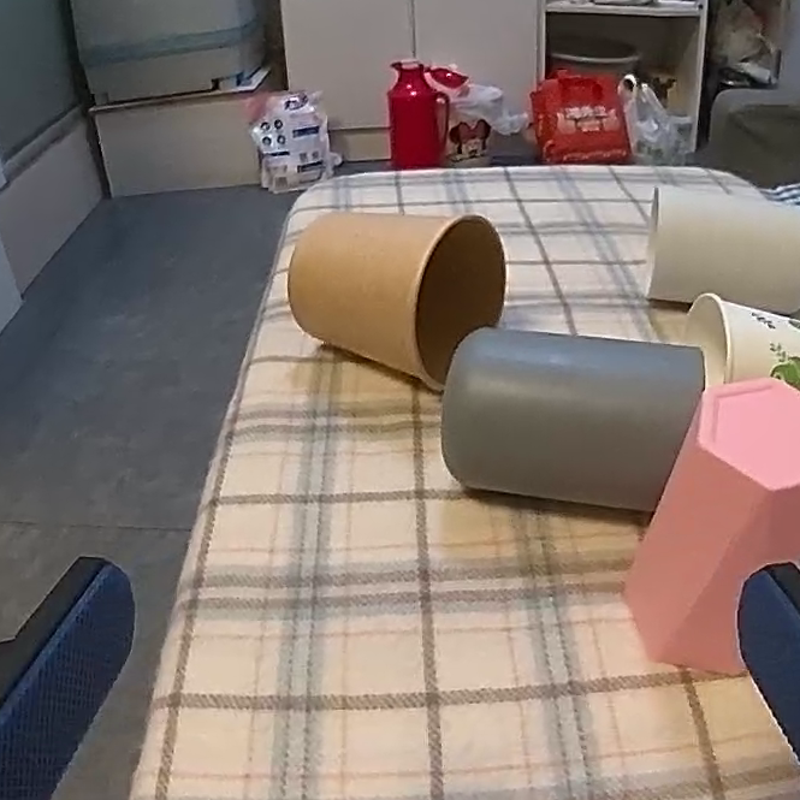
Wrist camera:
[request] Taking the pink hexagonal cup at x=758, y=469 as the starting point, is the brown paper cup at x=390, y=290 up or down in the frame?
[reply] up
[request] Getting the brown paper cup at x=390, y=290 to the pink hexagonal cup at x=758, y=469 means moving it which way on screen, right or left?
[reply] right
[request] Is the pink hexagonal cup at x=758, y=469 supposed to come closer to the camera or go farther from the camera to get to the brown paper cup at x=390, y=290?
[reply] farther
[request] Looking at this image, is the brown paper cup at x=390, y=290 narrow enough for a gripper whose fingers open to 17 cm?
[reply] yes
